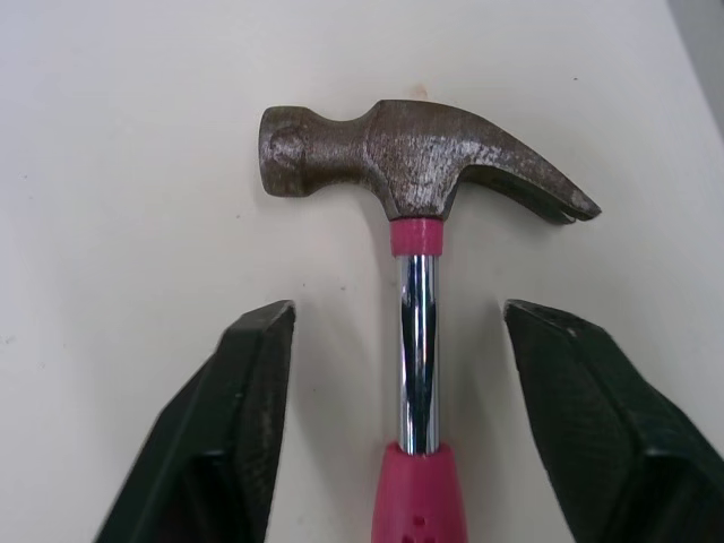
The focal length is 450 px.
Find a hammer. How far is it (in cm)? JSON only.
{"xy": [408, 149], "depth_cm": 10.0}
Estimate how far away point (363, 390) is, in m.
0.11
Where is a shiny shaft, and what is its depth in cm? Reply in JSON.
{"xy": [419, 270], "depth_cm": 10.4}
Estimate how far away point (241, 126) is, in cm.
11.4
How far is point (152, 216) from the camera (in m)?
0.12
